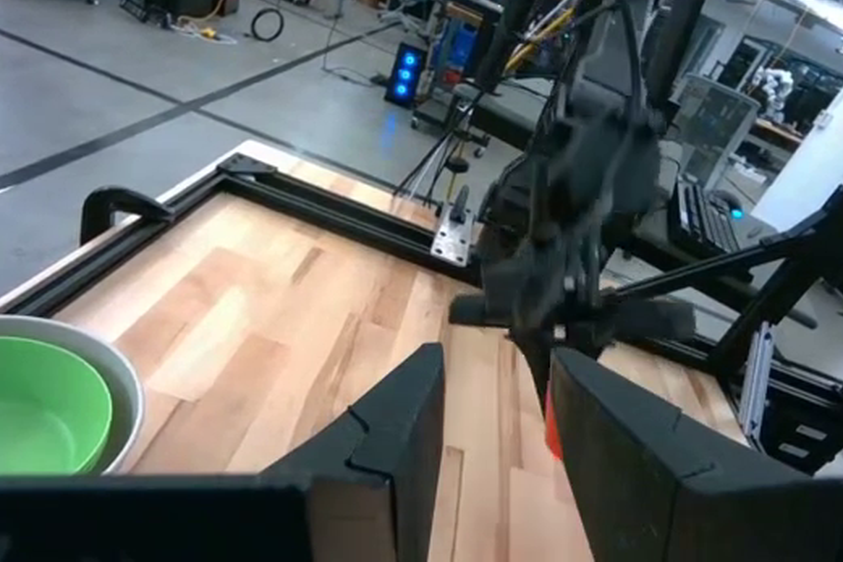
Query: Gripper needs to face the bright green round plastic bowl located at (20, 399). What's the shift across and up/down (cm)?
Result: left by 28.0 centimeters, down by 12.8 centimeters
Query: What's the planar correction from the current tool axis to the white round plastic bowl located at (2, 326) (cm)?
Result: left by 28.3 centimeters, down by 8.1 centimeters
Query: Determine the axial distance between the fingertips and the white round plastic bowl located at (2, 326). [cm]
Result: about 18.7 centimeters
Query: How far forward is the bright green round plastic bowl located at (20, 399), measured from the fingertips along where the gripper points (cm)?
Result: about 18.1 centimeters
